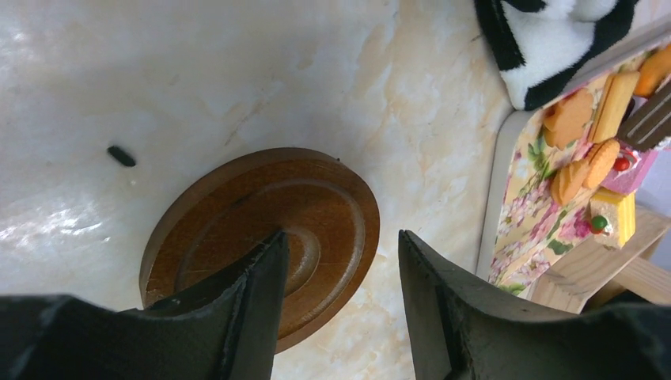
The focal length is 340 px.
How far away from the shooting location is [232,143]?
0.406 feet

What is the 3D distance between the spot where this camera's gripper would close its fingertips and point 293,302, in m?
0.044

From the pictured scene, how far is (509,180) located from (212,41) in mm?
223

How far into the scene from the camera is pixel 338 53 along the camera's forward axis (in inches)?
5.16

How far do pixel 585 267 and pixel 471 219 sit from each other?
25.1 centimetres

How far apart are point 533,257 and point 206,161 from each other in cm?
35.6

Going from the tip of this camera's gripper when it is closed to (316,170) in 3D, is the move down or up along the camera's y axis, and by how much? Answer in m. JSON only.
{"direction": "up", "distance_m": 0.027}

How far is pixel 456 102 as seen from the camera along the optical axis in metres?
0.182

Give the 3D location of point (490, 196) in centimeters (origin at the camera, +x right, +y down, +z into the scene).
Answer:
(10.8, 0.5, 24.7)

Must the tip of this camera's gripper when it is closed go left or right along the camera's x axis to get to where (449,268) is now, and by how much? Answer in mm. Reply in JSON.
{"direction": "right", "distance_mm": 31}

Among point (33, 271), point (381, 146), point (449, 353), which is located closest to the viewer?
point (449, 353)

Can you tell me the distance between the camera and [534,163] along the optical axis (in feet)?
0.855

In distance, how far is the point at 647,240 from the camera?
0.432m

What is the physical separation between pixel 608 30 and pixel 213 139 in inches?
8.28

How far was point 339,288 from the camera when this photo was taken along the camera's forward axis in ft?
0.582

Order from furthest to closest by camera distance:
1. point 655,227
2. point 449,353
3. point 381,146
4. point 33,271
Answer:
1. point 655,227
2. point 381,146
3. point 33,271
4. point 449,353

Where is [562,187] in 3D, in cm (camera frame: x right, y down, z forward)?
(17.9, -0.2, 27.3)

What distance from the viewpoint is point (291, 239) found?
149mm

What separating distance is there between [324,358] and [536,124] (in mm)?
214

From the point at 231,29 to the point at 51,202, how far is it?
2.96 inches

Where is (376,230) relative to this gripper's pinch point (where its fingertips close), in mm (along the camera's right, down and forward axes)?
(18, 1, 26)

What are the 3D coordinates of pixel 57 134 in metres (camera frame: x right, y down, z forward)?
(-0.079, -0.016, 0.094)

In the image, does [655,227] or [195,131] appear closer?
[195,131]

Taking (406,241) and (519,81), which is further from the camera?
(519,81)

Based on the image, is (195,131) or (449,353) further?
(195,131)

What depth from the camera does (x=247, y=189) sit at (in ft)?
0.418

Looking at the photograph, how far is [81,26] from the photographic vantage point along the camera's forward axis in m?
0.087
